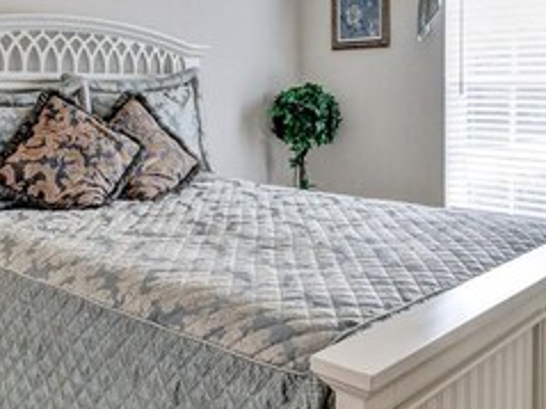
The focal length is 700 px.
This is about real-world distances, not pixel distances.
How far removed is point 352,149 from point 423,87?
2.02 feet

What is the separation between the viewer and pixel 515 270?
179 centimetres

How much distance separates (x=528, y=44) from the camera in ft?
11.9

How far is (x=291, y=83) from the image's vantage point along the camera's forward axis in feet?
15.0

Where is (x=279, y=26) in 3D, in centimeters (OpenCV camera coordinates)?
(4, -117, 446)

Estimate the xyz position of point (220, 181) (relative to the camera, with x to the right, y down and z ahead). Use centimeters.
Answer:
(-24, -11, 321)

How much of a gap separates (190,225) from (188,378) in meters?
0.88

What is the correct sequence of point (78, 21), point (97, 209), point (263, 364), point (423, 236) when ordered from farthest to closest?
point (78, 21), point (97, 209), point (423, 236), point (263, 364)

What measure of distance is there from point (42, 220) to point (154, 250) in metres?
0.61

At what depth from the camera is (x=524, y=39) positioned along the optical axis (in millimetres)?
3643

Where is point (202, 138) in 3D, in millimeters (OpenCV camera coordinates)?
(-351, -333, 3419)

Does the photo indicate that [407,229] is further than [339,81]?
No

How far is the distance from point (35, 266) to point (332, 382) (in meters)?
1.08

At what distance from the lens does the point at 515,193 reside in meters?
3.78

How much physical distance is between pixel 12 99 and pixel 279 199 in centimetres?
114

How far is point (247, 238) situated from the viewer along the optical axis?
211 centimetres

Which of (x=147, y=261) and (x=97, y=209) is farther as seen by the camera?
(x=97, y=209)

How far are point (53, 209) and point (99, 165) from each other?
25 cm

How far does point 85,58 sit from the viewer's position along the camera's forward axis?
3.29 metres

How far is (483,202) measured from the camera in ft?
12.8

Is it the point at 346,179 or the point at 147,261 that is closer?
the point at 147,261

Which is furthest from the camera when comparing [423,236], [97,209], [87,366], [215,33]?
[215,33]

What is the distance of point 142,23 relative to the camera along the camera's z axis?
367 centimetres
